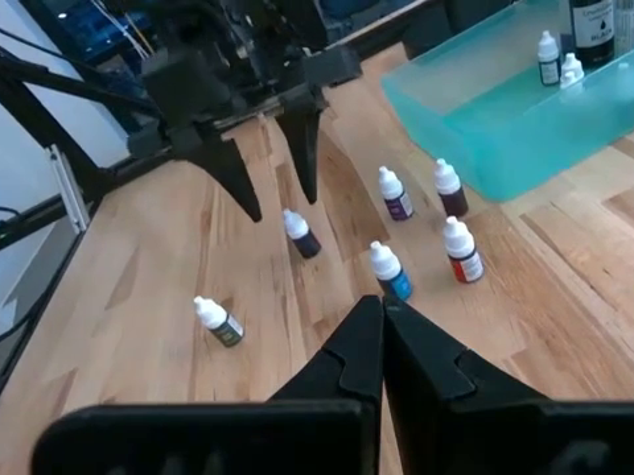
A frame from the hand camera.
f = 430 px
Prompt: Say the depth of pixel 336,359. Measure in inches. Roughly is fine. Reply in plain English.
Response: I'd estimate 3 inches.

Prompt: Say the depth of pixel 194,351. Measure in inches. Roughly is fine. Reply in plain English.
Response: I'd estimate 14 inches.

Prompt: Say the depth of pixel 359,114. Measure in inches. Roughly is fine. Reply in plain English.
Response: I'd estimate 22 inches.

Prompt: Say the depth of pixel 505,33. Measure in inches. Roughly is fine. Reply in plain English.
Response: I'd estimate 16 inches.

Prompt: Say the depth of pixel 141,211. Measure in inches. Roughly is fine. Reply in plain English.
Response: I'd estimate 25 inches.

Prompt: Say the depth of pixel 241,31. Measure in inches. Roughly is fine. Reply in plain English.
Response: I'd estimate 12 inches.

